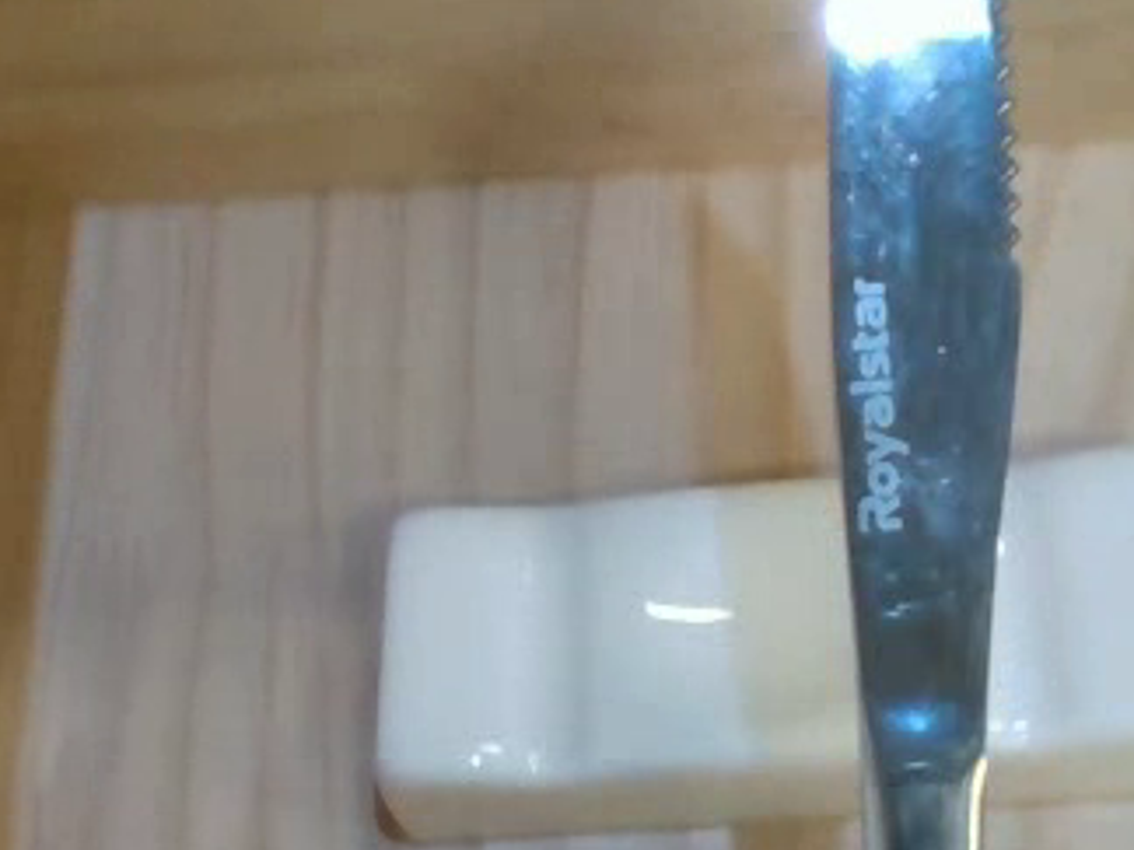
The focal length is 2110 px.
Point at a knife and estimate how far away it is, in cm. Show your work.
Position in the image: (915, 36)
Edges: (841, 455), (1005, 452)
Span in pixels = sqrt((1005 - 841)^2 + (455 - 452)^2) = 164 px
Physical span ≈ 1.3 cm
Depth = focal length * physical span / span in pixels = 2110 * 1.3 / 164 = 16.7 cm
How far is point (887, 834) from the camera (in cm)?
17.9
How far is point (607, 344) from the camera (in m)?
0.31
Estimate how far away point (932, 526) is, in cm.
17.4
